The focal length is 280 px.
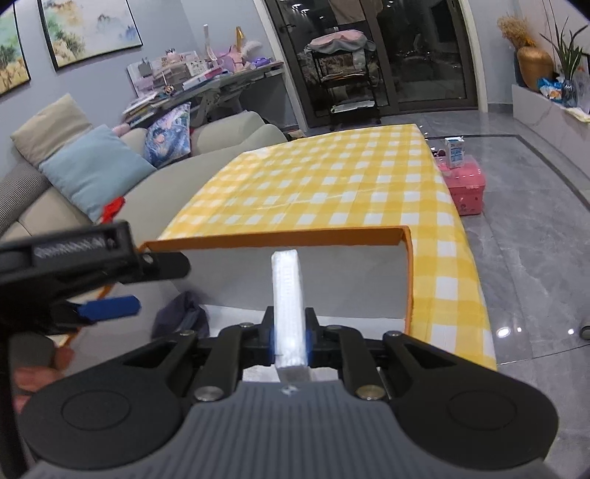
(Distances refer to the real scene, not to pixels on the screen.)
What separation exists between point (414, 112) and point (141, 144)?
6.934 ft

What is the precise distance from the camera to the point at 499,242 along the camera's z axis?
73.3 centimetres

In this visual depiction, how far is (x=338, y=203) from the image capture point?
17.43 inches

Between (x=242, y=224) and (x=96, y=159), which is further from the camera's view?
(x=96, y=159)

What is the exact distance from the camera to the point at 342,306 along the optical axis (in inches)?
9.91

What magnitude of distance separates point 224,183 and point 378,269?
57.2cm

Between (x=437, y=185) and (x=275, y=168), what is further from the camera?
(x=275, y=168)

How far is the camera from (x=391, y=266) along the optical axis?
200 mm

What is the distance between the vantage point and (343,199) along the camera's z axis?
17.65 inches

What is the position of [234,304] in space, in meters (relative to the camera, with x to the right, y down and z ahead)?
(-0.067, 0.066, 0.315)

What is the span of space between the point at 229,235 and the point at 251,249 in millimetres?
24

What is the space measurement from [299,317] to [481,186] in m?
0.97

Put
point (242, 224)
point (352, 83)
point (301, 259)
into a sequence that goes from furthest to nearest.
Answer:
1. point (352, 83)
2. point (242, 224)
3. point (301, 259)

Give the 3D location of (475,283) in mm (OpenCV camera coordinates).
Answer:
(197, 37, 247)

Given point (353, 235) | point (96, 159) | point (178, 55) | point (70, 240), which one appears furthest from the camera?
point (178, 55)

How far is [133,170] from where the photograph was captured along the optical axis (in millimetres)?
1047

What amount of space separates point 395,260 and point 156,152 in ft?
4.26

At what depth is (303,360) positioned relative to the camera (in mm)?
101

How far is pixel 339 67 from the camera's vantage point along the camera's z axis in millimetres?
1850

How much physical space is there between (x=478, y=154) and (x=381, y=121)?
3.314 ft

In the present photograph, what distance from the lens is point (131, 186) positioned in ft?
3.36

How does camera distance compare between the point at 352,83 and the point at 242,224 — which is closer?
the point at 242,224

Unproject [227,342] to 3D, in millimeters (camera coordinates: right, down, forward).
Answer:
(-22, 32, 88)
